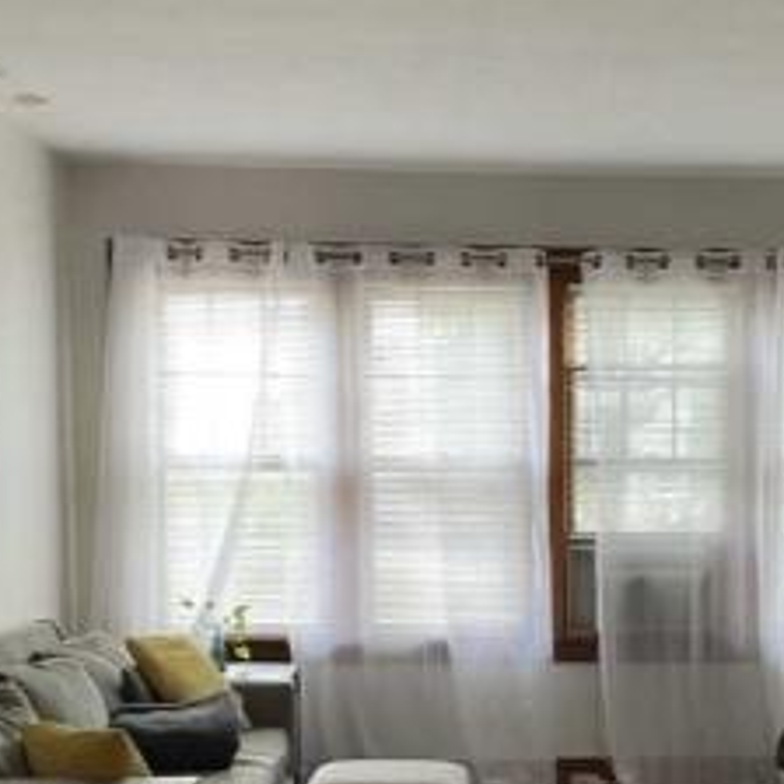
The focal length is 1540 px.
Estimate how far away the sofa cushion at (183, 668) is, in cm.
526.6
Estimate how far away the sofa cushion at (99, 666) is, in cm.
513.7
